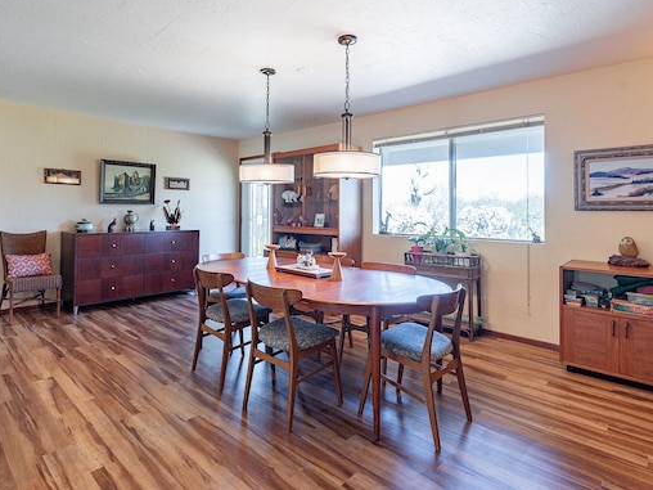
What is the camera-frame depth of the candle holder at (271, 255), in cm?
333.8
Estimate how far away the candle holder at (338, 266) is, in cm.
284.0
